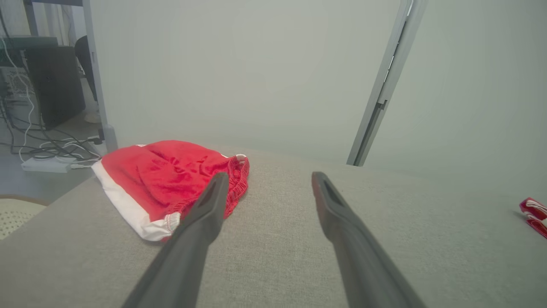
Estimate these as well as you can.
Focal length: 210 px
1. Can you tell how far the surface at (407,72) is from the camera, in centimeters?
Somewhere near 68.3 centimeters.
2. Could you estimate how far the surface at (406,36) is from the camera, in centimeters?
Estimated at 64.2 centimeters.
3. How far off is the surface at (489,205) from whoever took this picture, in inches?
Approximately 16.5 inches.
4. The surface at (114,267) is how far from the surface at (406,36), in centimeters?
Best guess: 85.5 centimeters.
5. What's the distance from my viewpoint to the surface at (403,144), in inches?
Around 30.5 inches.
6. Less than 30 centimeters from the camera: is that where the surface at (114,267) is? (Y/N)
Y
